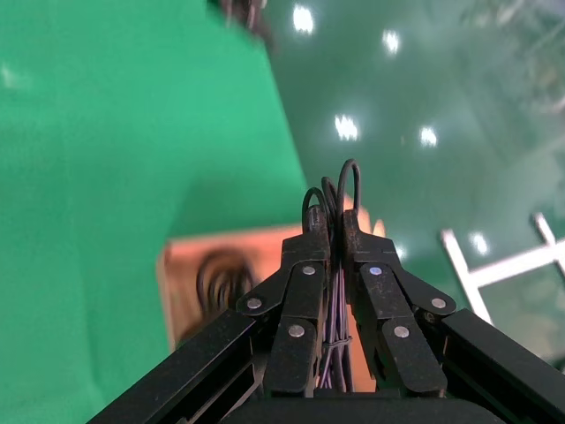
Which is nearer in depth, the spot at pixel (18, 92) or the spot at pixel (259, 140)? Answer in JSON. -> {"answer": "spot at pixel (18, 92)"}
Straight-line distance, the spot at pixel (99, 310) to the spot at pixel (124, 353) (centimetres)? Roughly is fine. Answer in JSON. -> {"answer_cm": 4}
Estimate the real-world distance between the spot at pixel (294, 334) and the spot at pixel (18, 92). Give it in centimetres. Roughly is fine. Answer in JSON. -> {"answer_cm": 39}
